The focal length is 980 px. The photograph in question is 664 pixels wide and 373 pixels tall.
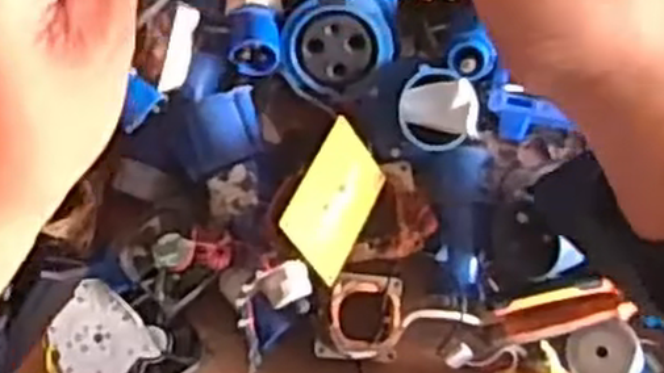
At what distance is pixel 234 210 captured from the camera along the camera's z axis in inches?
32.97

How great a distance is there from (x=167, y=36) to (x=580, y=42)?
0.607 metres

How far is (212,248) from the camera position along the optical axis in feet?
2.720

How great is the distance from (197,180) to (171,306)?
0.376 feet

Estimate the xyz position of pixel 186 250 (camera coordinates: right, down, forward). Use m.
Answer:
(-0.126, 0.055, 0.842)

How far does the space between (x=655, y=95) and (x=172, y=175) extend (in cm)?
62.4

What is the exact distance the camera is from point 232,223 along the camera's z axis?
2.764 ft

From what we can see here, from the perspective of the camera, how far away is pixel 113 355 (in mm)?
844

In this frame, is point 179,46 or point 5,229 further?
point 179,46

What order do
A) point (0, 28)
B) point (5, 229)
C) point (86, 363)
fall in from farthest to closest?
1. point (86, 363)
2. point (5, 229)
3. point (0, 28)

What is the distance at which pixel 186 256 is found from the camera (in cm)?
84.0

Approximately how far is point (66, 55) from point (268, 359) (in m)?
0.624

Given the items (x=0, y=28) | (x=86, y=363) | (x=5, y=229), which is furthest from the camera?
(x=86, y=363)

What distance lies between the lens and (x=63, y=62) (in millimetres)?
283

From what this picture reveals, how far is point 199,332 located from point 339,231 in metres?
0.170

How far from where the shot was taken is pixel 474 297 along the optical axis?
868 mm

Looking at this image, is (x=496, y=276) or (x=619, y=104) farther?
(x=496, y=276)

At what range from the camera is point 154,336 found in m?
0.875

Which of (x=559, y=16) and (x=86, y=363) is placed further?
(x=86, y=363)

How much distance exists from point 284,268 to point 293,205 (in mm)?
72

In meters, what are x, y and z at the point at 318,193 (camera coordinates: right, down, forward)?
(-0.011, 0.006, 0.803)

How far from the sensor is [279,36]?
852 mm

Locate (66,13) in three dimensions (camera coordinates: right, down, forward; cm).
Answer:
(-7.8, -5.0, 28.7)
